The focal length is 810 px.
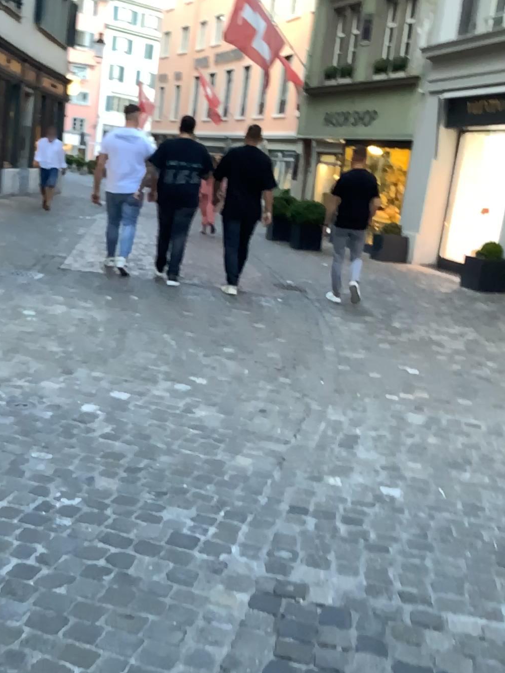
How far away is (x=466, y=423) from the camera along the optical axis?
15.5 ft

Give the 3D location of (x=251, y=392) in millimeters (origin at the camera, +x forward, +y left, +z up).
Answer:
(4807, 6, -332)

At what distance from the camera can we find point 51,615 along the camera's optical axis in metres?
2.24

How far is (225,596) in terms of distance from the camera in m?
2.49

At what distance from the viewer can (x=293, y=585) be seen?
2612 millimetres

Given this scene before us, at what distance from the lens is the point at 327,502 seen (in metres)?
3.32

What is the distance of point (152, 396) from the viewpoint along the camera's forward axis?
4400 millimetres

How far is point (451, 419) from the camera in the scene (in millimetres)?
4763

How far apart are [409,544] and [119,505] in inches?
42.4

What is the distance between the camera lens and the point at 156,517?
9.70 feet

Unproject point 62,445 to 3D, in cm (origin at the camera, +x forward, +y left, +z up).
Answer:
(347, 81, -46)

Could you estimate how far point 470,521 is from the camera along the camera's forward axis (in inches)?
130

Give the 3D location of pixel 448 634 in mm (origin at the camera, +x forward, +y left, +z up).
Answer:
(2428, -575, -876)
